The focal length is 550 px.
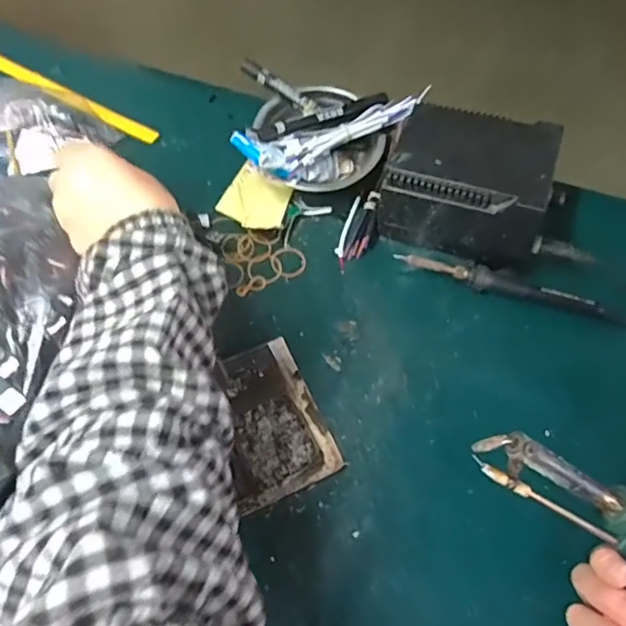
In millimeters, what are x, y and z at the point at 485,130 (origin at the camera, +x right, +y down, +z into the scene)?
(158, -167, 484)

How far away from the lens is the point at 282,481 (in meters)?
0.398

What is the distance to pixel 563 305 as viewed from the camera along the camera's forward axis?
1.551 feet

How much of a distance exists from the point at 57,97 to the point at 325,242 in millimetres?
327

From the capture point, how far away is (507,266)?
49.3 centimetres

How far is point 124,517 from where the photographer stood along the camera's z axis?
20.9cm

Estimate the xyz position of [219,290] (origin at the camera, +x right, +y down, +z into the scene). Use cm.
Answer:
(-5.7, -1.5, 34.4)

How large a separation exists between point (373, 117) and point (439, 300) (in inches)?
7.31

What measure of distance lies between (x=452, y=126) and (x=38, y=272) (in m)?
0.360

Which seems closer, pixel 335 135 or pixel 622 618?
pixel 622 618

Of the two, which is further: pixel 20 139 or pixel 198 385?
pixel 20 139

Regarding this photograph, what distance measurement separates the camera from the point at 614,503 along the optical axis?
0.302m

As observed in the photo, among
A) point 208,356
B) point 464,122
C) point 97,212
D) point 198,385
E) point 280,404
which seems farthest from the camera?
point 464,122

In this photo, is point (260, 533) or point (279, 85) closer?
point (260, 533)

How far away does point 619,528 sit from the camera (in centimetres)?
30.4

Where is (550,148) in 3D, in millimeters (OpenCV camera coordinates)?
(206, -143, 457)

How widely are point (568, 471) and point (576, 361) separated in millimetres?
202

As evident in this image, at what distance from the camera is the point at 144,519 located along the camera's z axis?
21.6 cm

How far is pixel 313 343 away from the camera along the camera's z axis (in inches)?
18.38

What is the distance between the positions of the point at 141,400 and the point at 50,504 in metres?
0.056

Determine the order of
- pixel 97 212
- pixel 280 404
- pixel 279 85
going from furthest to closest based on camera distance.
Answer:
pixel 279 85 → pixel 280 404 → pixel 97 212

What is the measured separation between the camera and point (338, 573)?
38.0 centimetres

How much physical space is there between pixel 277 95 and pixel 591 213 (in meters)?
0.340
